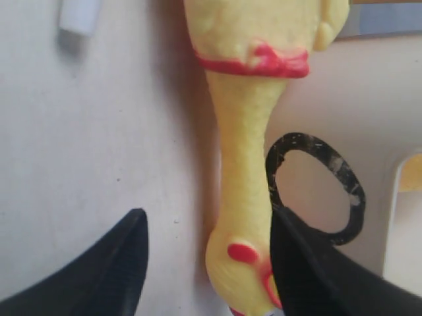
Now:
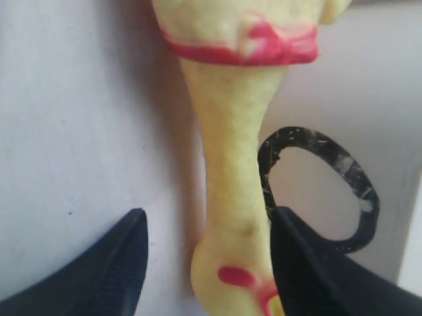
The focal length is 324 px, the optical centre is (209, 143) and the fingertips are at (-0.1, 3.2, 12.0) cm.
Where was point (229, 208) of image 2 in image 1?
[239, 192]
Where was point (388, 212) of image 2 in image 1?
[372, 206]
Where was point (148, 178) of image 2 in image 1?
[175, 165]
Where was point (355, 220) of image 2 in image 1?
[346, 213]
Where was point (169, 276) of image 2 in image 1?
[187, 254]
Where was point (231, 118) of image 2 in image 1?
[242, 117]
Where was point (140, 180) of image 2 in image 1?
[169, 165]
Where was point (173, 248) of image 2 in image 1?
[192, 228]
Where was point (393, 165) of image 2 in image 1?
[375, 164]
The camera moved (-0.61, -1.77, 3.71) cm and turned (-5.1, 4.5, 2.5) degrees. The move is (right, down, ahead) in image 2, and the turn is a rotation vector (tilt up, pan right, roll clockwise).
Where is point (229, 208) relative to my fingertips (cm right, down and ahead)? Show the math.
Same point in image 1: (239, 192)
Lens distortion: small
With the camera's turn undone = (239, 192) rotated by (5.1, -4.5, -2.5) degrees = (215, 162)
Shift in y = 162 - 208 = -46 px
Pixels from centre = 162 - 143 = 19 px
Depth = (focal length × move down - pixels from centre × move ahead) / shift = (324 × (-1.77) - 19 × 3.71) / (-46) = (-573.48 - 70.49) / (-46) = -643.97 / (-46) = 14.0 cm
Right of the camera = (x - centre x) × depth / focal length = (229 - 209) × 14.0 / 324 = 0.9 cm
Down from the camera = (y - centre y) × depth / focal length = (208 - 143) × 14.0 / 324 = 2.8 cm
Offset = (right, down, depth) - fingertips = (0.9, 2.8, 14.0) - (-0.1, 3.2, 12.0) = (1.0, -0.4, 2.0) cm
Between the fingers? no
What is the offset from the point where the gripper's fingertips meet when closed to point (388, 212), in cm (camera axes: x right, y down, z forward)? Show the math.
Same point in image 1: (372, 206)
Lens distortion: small
With the camera's turn undone = (372, 206) rotated by (5.1, -4.5, -2.5) degrees = (341, 169)
Shift in x = 341 - 388 = -47 px
Pixels from centre = 341 - 209 = 132 px
Depth = (focal length × move right - pixels from centre × move ahead) / shift = (324 × (-0.61) - 132 × 3.71) / (-47) = (-197.64 - 489.72) / (-47) = -687.36 / (-47) = 14.6 cm
Right of the camera = (x - centre x) × depth / focal length = (388 - 209) × 14.6 / 324 = 8.1 cm
Down from the camera = (y - centre y) × depth / focal length = (212 - 143) × 14.6 / 324 = 3.1 cm
Offset = (right, down, depth) - fingertips = (8.1, 3.1, 14.6) - (-0.1, 3.2, 12.0) = (8.2, -0.1, 2.6) cm
Between the fingers? no
